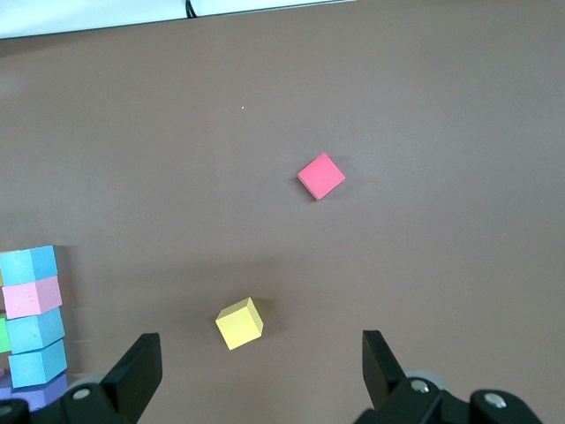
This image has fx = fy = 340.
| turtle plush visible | nope |
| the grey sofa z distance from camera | not found |
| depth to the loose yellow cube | 600 millimetres |
